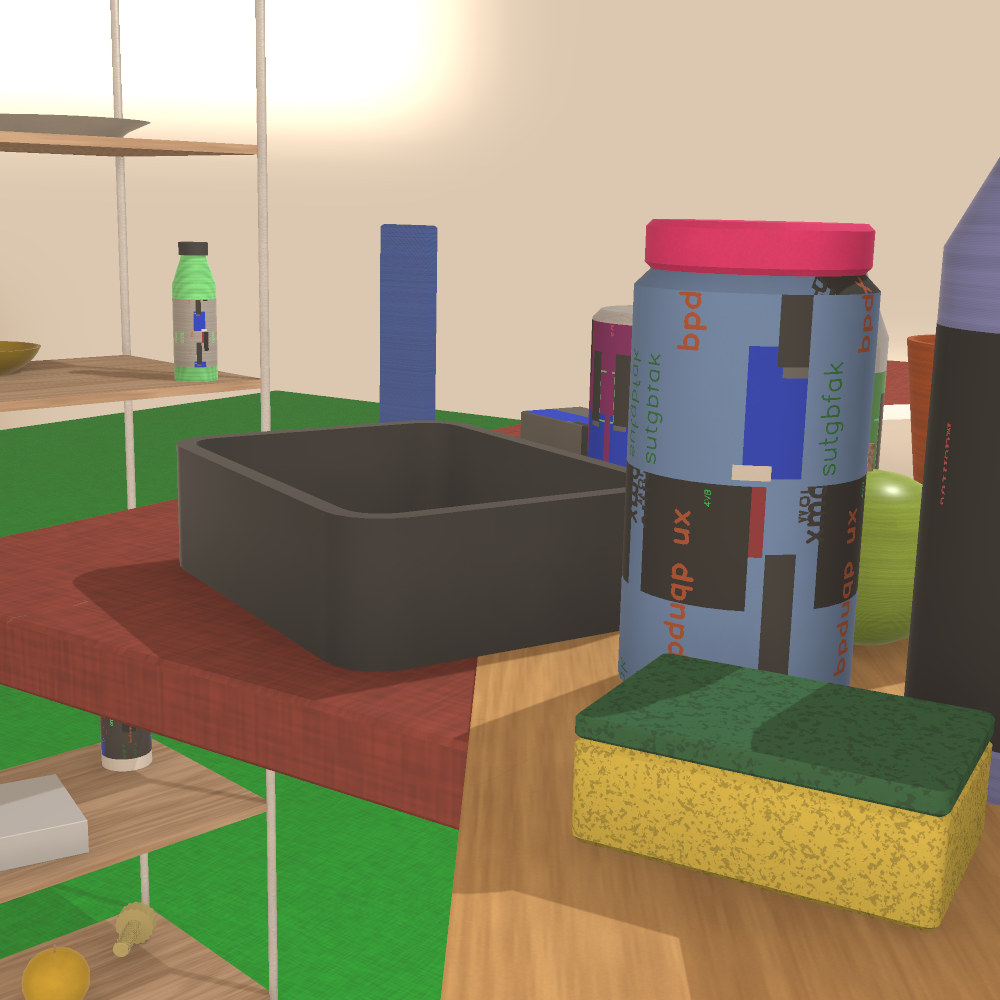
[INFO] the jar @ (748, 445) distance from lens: 40 cm
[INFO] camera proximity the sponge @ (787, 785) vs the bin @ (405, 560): the sponge
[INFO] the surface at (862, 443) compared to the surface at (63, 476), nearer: the surface at (862, 443)
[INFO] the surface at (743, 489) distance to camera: 41 cm
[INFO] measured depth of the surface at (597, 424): 65 cm
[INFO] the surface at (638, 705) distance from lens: 35 cm
